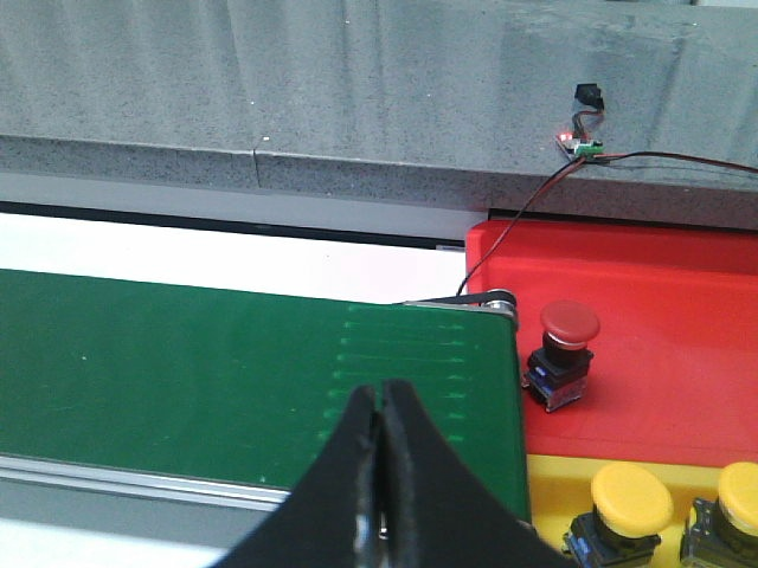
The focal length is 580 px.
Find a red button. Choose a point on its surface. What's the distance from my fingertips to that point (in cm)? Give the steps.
Where the fingertips would meet: at (390, 430), depth ≈ 11.7 cm
Red button: at (572, 322), depth ≈ 38.3 cm
Ahead = object depth - fingertip depth = 38.3 - 11.7 = 26.6 cm
Right of the fingertips ≈ 12.6 cm
Down from the fingertips ≈ 0.2 cm
Distance = √(ahead² + right² + down²) = √(26.6² + 12.6² + 0.2²) = 29.4 cm
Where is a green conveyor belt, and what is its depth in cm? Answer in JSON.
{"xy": [191, 381], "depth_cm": 35.3}
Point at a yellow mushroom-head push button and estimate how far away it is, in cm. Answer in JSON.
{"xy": [617, 535], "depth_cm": 28.8}
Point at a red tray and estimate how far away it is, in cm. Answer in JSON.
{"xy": [672, 292], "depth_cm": 52.4}
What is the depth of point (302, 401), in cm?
34.1
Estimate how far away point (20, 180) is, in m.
0.60
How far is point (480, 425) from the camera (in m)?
0.33
